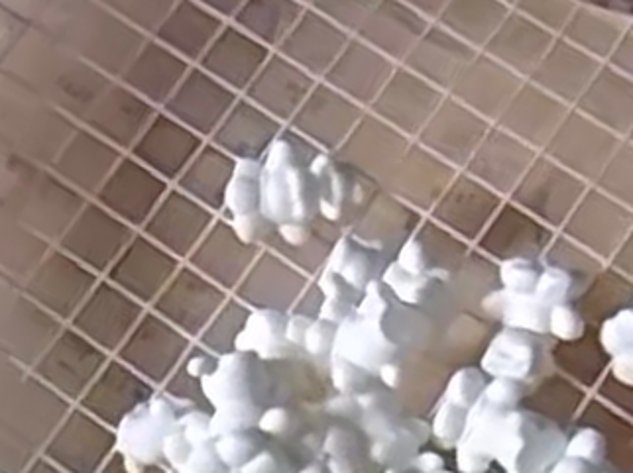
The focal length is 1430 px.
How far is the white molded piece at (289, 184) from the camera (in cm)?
37.9
